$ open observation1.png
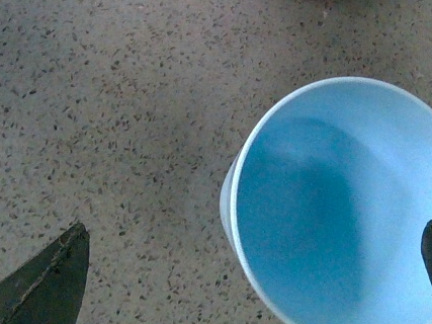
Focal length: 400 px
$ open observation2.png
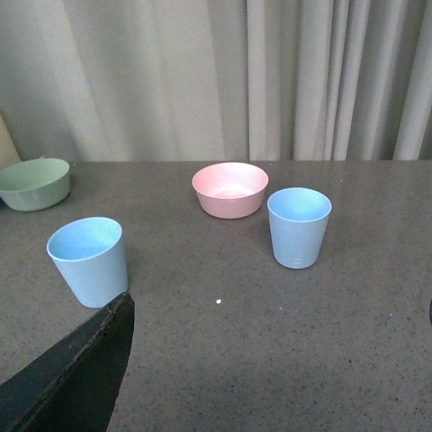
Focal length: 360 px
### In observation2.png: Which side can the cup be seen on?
Left.

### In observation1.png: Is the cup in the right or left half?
Right.

